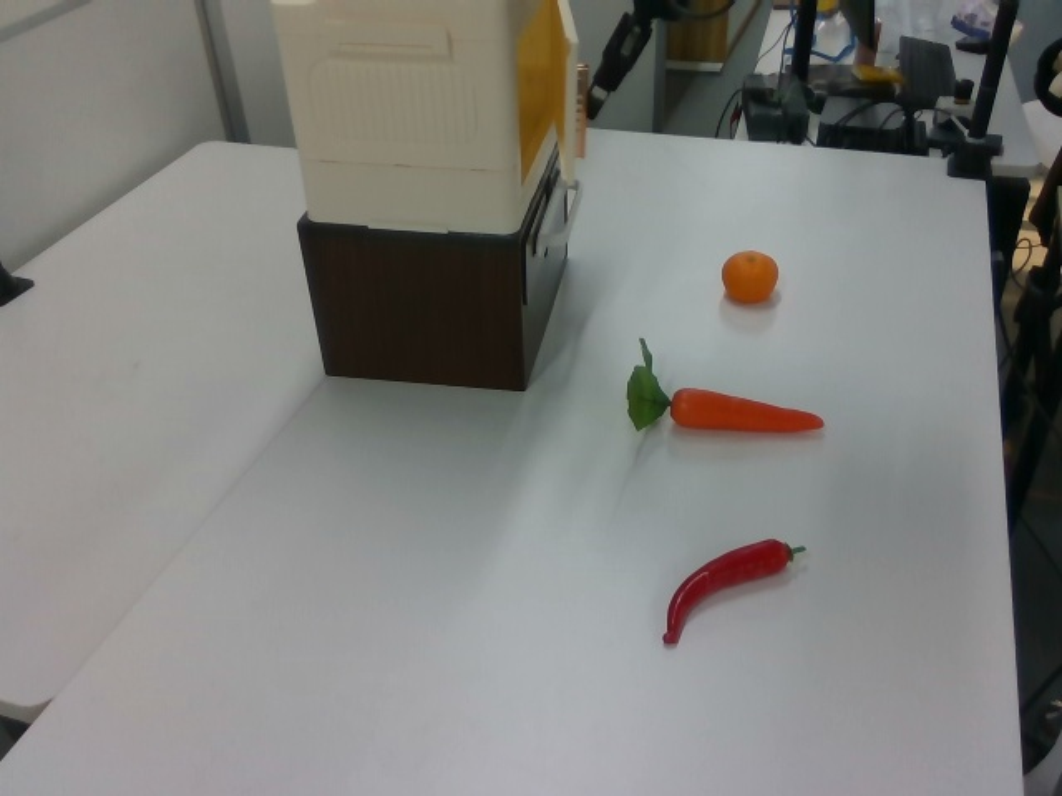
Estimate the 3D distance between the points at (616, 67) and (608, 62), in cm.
1.0
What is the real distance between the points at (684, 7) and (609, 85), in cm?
10.4
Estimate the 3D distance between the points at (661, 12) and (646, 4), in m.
0.02
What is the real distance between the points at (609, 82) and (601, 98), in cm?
3.0
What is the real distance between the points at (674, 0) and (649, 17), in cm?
2.8
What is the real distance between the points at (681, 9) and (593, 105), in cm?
13.3
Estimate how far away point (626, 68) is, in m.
1.01
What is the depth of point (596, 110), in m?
1.08
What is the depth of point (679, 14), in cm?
101.0
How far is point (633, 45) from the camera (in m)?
1.00
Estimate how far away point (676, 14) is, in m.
1.01
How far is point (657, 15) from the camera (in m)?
1.00
